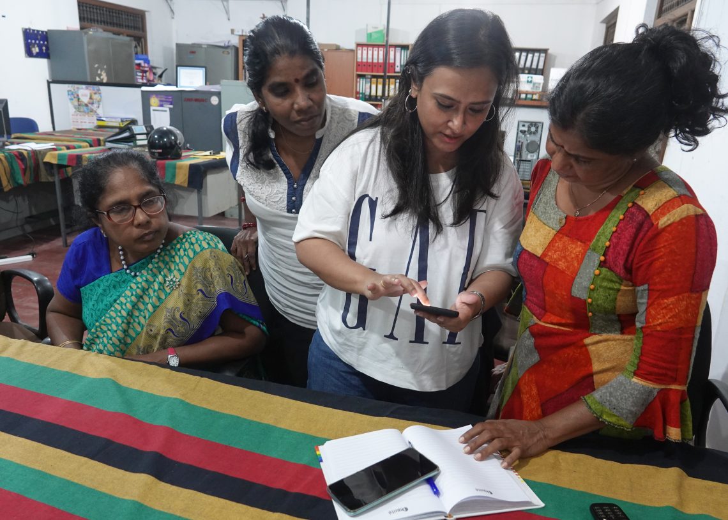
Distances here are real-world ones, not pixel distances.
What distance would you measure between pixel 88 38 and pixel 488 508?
717 cm

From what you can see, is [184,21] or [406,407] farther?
[184,21]

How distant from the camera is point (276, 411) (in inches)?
41.3

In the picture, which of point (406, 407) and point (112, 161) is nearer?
point (406, 407)

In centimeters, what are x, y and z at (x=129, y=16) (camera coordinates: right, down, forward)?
(-369, -384, 818)

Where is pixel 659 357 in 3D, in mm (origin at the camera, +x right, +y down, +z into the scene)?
(492, 162, 863)

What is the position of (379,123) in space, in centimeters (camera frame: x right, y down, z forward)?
(3, -30, 114)

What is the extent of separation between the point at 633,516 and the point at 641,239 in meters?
0.45

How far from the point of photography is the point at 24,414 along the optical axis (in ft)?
3.37

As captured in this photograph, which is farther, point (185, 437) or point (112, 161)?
point (112, 161)

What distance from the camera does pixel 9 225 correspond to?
4559 mm

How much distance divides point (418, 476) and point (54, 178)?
4.49 m

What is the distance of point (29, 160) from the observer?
4094mm

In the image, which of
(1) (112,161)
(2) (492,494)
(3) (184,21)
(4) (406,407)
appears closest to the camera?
(2) (492,494)

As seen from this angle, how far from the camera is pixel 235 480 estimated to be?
0.87 meters

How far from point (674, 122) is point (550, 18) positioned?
7490mm

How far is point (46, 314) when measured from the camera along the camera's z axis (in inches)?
59.4

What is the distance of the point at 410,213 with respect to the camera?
106 centimetres

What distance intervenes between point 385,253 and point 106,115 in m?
5.24

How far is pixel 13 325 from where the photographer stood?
5.31 ft

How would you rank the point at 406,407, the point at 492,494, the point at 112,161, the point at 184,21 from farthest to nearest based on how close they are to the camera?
1. the point at 184,21
2. the point at 112,161
3. the point at 406,407
4. the point at 492,494

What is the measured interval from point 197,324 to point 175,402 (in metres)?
0.39

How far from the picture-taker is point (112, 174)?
136 centimetres
